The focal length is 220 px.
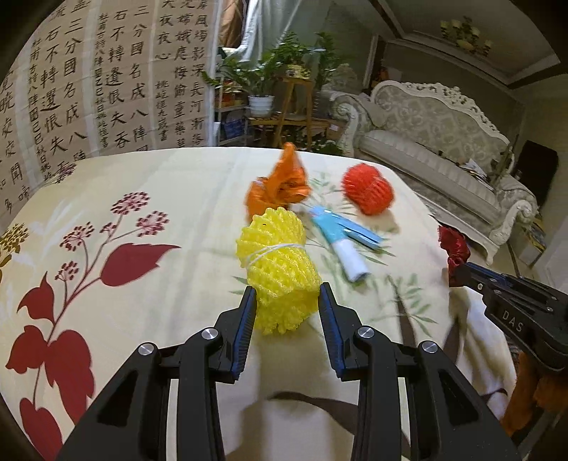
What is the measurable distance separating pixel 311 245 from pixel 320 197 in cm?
9.5

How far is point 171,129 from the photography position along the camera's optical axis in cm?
84.6

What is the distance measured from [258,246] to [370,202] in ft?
0.59

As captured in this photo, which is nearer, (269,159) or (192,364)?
(192,364)

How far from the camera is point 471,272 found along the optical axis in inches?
5.44

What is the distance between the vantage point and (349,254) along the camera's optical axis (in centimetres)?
19.4

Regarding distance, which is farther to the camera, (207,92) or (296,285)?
(207,92)

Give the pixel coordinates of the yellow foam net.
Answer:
(277, 262)

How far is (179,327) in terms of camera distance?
0.13 m

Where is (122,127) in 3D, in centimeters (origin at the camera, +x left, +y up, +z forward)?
(70.0, 47.1, 63.6)

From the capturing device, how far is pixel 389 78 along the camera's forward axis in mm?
3614

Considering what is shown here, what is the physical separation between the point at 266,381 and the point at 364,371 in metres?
0.08

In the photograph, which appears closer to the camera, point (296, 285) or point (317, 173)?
point (296, 285)

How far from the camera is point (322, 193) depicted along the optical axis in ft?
0.96

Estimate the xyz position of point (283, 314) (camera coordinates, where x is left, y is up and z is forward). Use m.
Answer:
(0.002, -0.042, 0.116)

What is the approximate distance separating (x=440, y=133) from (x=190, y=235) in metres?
2.23

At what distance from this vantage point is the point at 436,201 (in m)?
1.33

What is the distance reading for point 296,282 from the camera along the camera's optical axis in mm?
114
